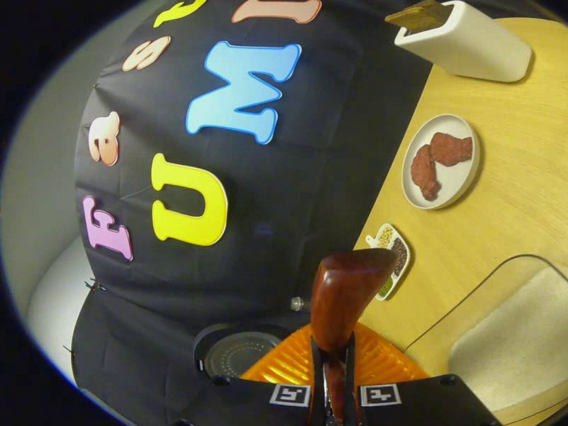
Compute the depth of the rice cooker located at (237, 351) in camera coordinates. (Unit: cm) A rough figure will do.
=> The depth is 38 centimeters.
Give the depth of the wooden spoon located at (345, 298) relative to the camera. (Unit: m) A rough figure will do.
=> 0.08 meters or so.
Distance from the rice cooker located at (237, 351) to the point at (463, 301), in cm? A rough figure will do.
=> Close to 44 centimeters.
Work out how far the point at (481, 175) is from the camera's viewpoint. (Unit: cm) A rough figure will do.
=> The depth is 25 centimeters.
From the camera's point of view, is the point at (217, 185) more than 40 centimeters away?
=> Yep.
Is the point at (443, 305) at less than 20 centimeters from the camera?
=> Nope.
